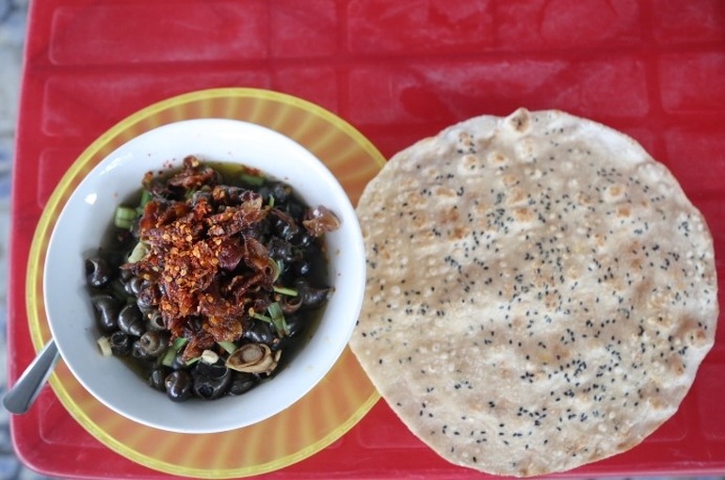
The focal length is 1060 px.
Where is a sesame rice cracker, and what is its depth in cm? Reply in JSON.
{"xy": [534, 293], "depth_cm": 60.5}
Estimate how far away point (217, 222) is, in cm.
52.5
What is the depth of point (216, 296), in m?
0.520
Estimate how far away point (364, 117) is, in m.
0.670
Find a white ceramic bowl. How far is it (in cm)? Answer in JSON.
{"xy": [97, 220], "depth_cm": 55.7}
